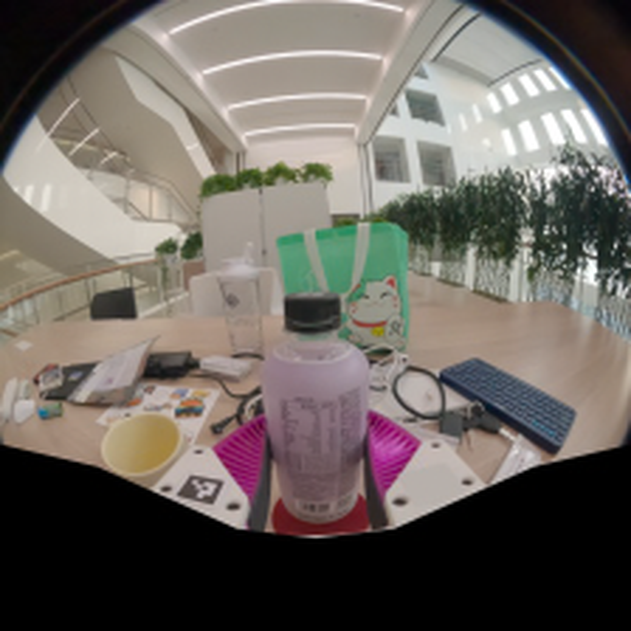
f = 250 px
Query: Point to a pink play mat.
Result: Not in frame.
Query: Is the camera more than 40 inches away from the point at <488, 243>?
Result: Yep.
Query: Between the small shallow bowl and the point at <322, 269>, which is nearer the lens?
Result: The small shallow bowl.
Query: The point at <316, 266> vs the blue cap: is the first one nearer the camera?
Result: Not visible.
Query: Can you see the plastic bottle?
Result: Yep.
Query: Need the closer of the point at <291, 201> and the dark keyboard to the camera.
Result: The dark keyboard.
